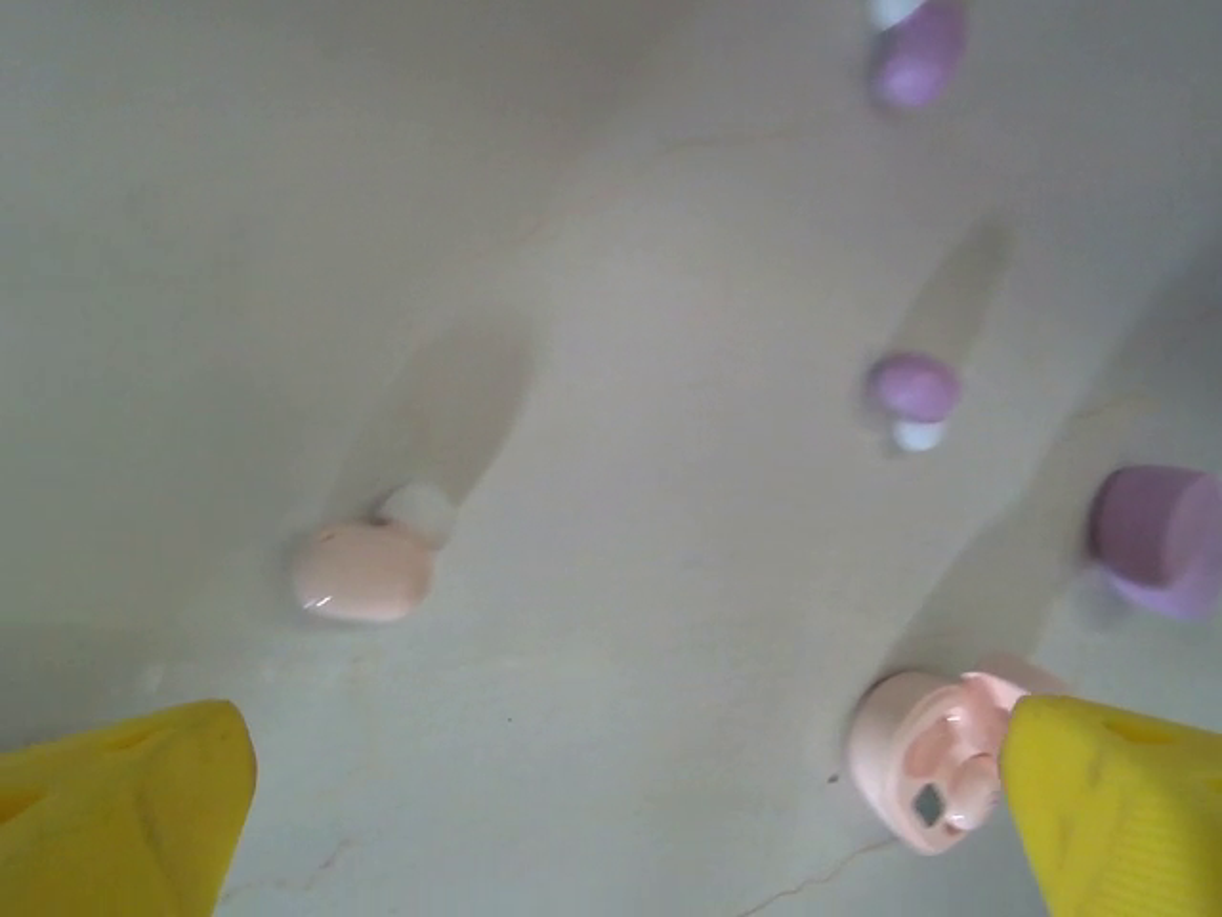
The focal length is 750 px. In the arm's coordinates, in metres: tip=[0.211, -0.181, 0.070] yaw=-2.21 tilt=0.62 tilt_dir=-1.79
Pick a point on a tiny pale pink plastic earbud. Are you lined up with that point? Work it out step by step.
Tiny pale pink plastic earbud: pixel (363, 572)
Spot straight below the gripper: (461, 598)
Error right in the image ≈ -0.017 m
Error up in the image ≈ 0.010 m
Image right, in the arm's axes = (cos(yaw), sin(yaw)) = (cos(-2.21), sin(-2.21)) = (-0.597, -0.803)
Image up, in the arm's axes = (-sin(yaw), cos(yaw)) = (0.803, -0.597)
Move = error right × image right + error up × image up = -0.017 × (-0.597, -0.803) + 0.010 × (0.803, -0.597) = (0.018, 0.008) m
Goal = tip + move = (0.211, -0.181) + (0.018, 0.008) = (0.229, -0.173) m
Distance to move = √(0.018² + 0.008²) = 0.01970 m
Lined up (within 0.02 m)? 0.01970 < 0.02, so yes
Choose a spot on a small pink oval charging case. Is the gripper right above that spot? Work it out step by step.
Small pink oval charging case: pixel (927, 734)
Spot straight below the gripper: (461, 598)
Error right in the image ≈ 0.118 m
Error up in the image ≈ -0.061 m
Image right, in the arm's axes = (cos(yaw), sin(yaw)) = (cos(-2.21), sin(-2.21)) = (-0.597, -0.803)
Image up, in the arm's axes = (-sin(yaw), cos(yaw)) = (0.803, -0.597)
Move = error right × image right + error up × image up = 0.118 × (-0.597, -0.803) + (-0.061) × (0.803, -0.597) = (-0.119, -0.058) m
Goal = tip + move = (0.211, -0.181) + (-0.119, -0.058) = (0.092, -0.239) m
Distance to move = √((-0.119)² + (-0.058)²) = 0.132 m
Lined up (within 0.02 m)? 0.132 ≥ 0.02, so no
